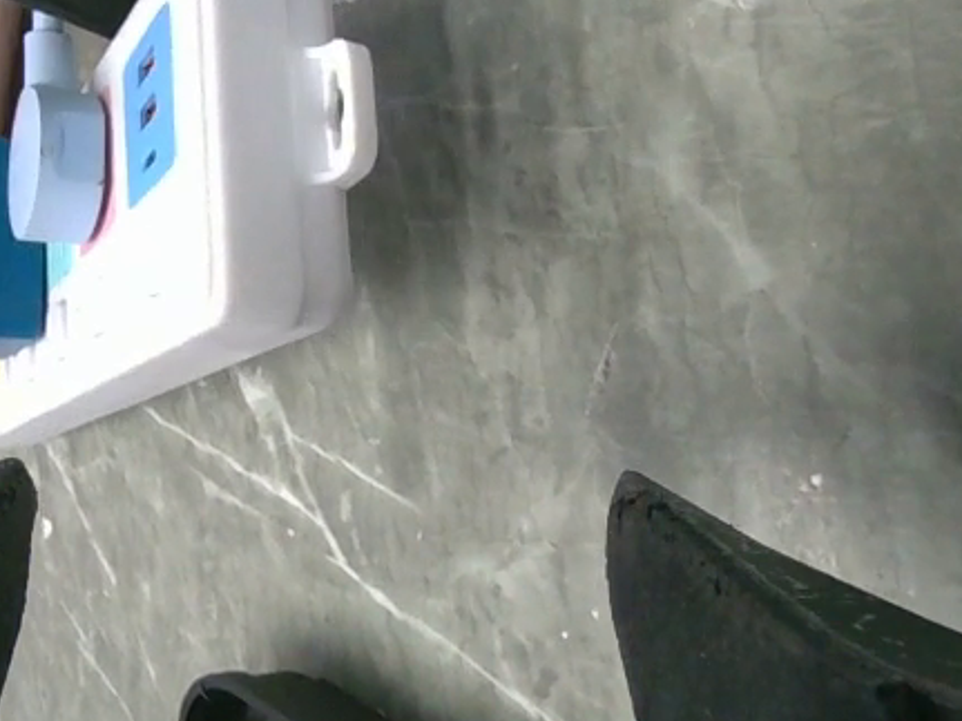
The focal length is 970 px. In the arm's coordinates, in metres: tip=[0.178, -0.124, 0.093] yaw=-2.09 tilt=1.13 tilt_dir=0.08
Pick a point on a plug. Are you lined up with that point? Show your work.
Plug: at (56, 157)
Spot straight below the gripper: (640, 450)
Gap right in the picture ≈ -0.094 m
Gap up in the picture ≈ 0.063 m
Picture right, in the arm's axes = (cos(yaw), sin(yaw)) = (cos(-2.09), sin(-2.09)) = (-0.496, -0.868)
Picture up, in the arm's axes = (-sin(yaw), cos(yaw)) = (0.868, -0.496)
Move = gap right * picture right + gap up * picture up = -0.094 * (-0.496, -0.868) + 0.063 * (0.868, -0.496) = (0.101, 0.050) m
Target = tip + move = (0.178, -0.124) + (0.101, 0.050) = (0.279, -0.074) m
Length of the move = sqrt(0.101^2 + 0.050^2) = 0.113 m
Lined up (within 0.02 m)? 0.113 >= 0.02, so no
